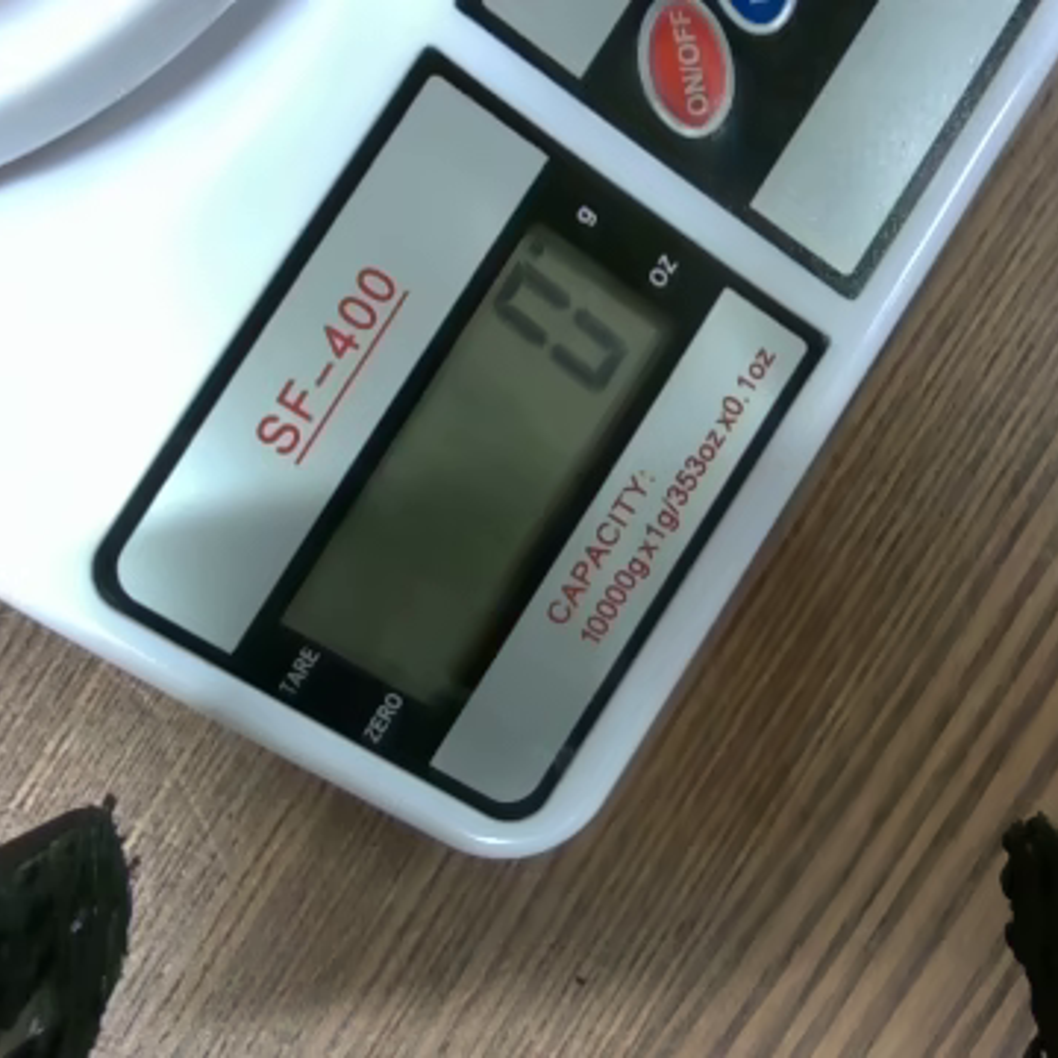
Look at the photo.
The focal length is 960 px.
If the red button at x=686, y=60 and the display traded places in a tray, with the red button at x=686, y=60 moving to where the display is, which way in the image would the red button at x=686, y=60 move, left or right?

Left.

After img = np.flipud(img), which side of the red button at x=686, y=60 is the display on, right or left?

Left.

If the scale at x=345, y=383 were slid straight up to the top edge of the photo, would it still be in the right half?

No.

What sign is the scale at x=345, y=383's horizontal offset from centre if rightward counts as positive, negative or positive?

Negative.

